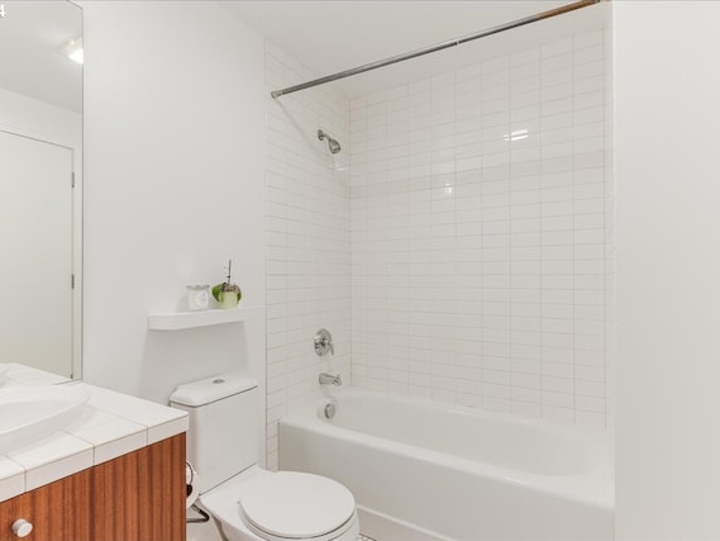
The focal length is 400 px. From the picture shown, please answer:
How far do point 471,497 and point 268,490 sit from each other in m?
0.82

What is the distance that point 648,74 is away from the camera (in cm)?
41

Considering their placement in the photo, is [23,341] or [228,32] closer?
[23,341]

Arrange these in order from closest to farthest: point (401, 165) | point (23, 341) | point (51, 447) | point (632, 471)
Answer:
1. point (632, 471)
2. point (51, 447)
3. point (23, 341)
4. point (401, 165)

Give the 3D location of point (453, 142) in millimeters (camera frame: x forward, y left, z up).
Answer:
(2505, -581, 796)

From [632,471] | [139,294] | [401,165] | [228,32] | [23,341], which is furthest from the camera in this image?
[401,165]

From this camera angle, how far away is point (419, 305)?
2.61 metres

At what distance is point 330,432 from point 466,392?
3.00 ft

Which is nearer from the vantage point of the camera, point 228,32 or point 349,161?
point 228,32

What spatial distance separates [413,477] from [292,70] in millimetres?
2249

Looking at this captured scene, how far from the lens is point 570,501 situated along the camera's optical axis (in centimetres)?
147

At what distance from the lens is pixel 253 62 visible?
2.08 metres

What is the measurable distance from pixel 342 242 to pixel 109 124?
1.61 meters

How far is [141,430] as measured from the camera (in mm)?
925

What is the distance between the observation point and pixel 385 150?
108 inches

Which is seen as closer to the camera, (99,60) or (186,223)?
(99,60)

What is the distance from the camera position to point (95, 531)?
0.82 m

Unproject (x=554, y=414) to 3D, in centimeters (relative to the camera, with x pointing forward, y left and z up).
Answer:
(222, -107, -79)

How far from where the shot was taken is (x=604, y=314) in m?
2.10

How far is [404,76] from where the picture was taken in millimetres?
2565

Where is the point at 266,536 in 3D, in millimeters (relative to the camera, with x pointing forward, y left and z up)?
(1289, 303, -858)

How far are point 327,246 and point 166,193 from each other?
117 centimetres

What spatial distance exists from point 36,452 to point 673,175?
1.13 meters
